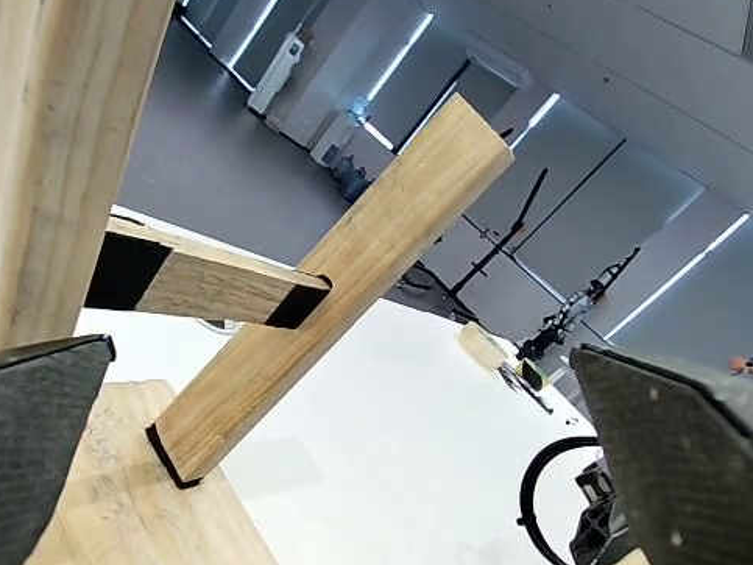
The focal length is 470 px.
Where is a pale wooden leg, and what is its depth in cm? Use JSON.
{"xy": [456, 156], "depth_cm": 18.9}
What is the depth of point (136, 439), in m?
0.251
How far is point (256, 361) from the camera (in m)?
0.232
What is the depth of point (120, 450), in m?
0.240
